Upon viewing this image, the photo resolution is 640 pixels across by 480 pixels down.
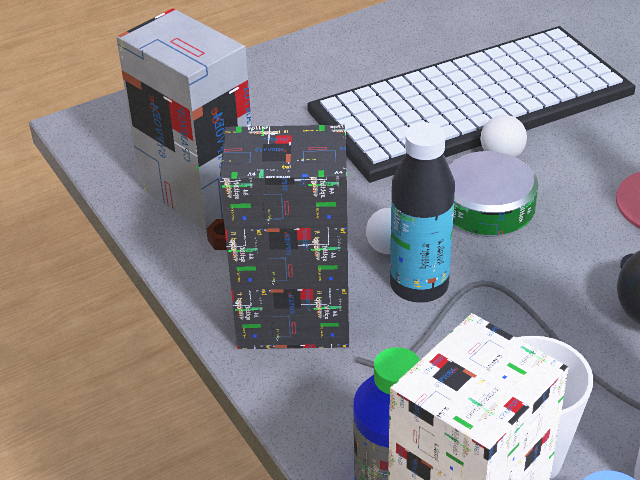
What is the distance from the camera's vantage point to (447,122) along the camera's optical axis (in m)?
1.133

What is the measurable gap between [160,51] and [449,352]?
0.424 m

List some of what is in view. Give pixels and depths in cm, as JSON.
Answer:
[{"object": "box", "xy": [183, 108], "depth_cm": 96.9}, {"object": "keyboard", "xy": [471, 97], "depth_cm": 116.3}]

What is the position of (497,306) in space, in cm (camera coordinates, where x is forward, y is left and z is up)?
(96.8, -14.5, -5.4)

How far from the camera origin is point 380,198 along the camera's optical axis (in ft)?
3.531

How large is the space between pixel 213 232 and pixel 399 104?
24.9cm

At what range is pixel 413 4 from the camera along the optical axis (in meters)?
1.334

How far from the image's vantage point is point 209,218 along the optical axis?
3.416ft

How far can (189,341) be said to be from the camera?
0.948 metres

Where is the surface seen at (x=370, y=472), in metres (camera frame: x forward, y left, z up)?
(0.795, -0.034, -0.156)

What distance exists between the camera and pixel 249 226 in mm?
853

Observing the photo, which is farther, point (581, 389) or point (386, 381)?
point (581, 389)

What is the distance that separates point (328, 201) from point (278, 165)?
4.4cm

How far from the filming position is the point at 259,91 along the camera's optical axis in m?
1.211

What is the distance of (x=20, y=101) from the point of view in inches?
96.90

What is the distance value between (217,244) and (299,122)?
200mm

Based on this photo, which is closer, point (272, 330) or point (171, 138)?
point (272, 330)

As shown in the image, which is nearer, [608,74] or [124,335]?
[608,74]
